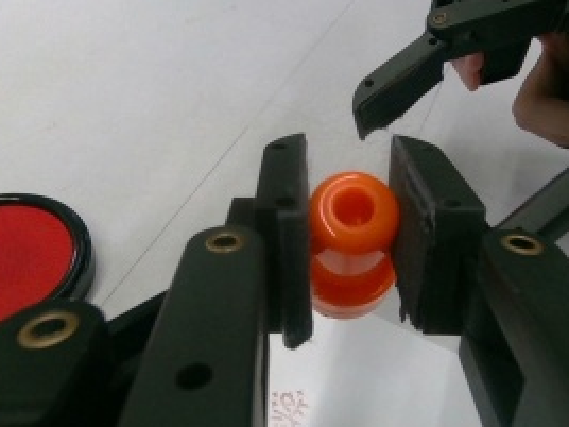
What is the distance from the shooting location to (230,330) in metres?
0.061

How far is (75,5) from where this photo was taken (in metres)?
0.322

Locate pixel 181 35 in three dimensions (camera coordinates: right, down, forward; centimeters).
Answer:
(-6.9, -12.0, 31.7)

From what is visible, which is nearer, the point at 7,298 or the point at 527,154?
the point at 7,298

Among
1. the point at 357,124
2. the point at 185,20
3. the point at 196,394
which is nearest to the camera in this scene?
the point at 196,394

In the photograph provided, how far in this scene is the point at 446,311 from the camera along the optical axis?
0.088m

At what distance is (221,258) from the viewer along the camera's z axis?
0.248 feet

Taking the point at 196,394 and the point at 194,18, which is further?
the point at 194,18

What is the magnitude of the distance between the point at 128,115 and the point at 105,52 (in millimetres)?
61

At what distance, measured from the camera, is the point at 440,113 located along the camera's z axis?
29.9cm

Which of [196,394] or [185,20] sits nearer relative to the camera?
[196,394]

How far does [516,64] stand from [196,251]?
0.175m

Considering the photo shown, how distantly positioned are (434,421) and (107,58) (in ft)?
0.888

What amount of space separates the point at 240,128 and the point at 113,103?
0.073 m

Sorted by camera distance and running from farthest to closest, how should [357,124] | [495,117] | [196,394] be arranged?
[495,117] > [357,124] > [196,394]

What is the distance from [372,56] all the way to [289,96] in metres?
0.082

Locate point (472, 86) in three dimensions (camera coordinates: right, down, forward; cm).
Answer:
(8.4, -5.7, 20.0)

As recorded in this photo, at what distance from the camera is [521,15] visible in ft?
0.515

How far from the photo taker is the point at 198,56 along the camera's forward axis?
30.5 centimetres

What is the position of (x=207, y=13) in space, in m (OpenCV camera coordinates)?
(-0.055, -0.143, 0.336)

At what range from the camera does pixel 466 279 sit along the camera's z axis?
0.084 meters

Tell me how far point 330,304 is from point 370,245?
2.1 cm

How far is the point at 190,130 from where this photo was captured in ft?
0.860
